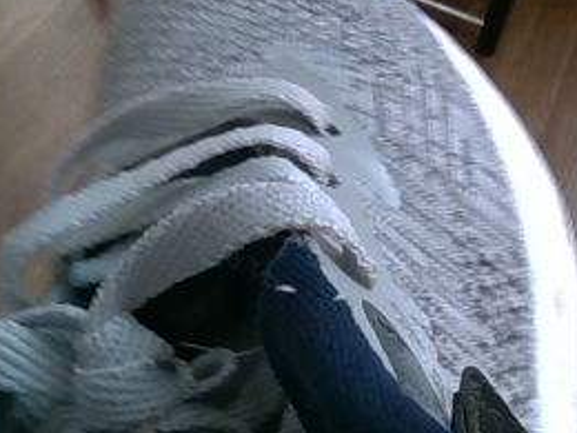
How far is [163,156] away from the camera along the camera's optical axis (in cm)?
12.2

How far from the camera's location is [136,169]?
120 millimetres

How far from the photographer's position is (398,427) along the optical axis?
7.1cm

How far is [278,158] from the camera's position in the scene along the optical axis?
11.4cm

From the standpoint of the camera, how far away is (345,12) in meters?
0.180

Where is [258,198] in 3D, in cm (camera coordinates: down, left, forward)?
(-0.2, 0.3, 9.7)

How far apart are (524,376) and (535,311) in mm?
13

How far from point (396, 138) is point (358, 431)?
0.088 metres

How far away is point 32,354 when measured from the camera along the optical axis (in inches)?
3.97

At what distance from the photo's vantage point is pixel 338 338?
7.7cm

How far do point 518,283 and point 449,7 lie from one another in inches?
29.62

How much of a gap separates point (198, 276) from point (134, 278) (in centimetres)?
1.0

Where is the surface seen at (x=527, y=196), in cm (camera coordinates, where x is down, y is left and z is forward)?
(-0.4, -4.2, 15.2)

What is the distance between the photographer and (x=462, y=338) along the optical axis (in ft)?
0.427

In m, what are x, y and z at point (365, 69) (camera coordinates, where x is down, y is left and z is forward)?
(-0.028, -0.015, 0.167)

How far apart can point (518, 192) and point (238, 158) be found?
0.187 feet

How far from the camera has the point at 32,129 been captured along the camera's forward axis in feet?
2.360
